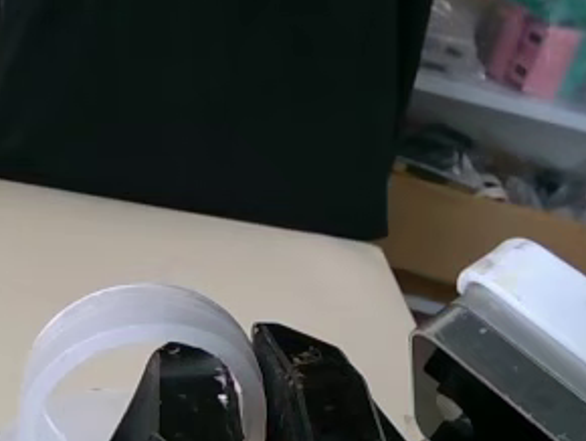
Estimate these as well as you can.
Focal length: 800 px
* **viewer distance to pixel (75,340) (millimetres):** 83
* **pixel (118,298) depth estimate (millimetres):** 90
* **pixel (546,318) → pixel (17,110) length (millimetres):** 605
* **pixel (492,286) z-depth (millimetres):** 149
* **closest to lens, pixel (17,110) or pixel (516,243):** pixel (516,243)
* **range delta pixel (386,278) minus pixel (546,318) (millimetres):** 584
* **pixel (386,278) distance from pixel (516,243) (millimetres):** 576
